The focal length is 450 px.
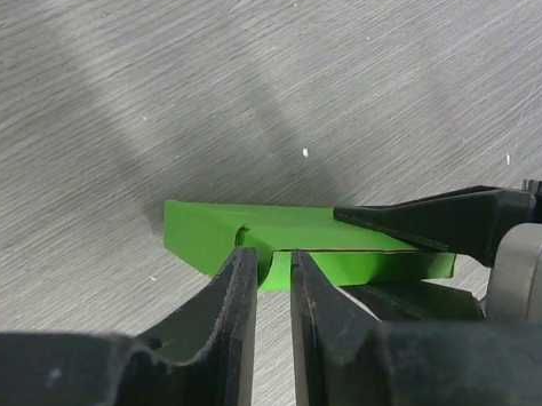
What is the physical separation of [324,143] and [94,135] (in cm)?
13.1

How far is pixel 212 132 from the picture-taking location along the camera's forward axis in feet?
0.805

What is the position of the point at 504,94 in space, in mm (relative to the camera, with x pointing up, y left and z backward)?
(83, -179, -336)

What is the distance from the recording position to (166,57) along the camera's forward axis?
0.228 meters

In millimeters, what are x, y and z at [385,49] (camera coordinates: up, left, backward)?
(98, -73, -284)

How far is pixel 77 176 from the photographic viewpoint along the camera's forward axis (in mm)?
220

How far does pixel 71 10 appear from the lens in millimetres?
207

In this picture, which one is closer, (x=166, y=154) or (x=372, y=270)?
(x=372, y=270)

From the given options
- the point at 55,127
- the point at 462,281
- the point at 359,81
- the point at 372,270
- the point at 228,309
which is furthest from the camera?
the point at 462,281

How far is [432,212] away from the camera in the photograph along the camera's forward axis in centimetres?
17.7

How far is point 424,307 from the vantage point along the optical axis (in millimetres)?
176

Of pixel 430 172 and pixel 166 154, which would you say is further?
pixel 430 172

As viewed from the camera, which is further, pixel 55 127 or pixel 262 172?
pixel 262 172

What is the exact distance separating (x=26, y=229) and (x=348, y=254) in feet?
0.497

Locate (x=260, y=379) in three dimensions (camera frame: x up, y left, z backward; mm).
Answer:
(-113, 7, -286)

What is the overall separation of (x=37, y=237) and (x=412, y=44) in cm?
24.9

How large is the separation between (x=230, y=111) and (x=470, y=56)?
0.186 meters

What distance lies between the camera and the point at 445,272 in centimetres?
21.7

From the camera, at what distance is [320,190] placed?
0.281 meters

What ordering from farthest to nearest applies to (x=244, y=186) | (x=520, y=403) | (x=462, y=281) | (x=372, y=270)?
(x=462, y=281), (x=244, y=186), (x=372, y=270), (x=520, y=403)

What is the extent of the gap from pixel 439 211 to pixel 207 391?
14.3 centimetres

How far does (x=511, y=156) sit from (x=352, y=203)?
155 mm

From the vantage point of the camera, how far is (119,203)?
0.757ft
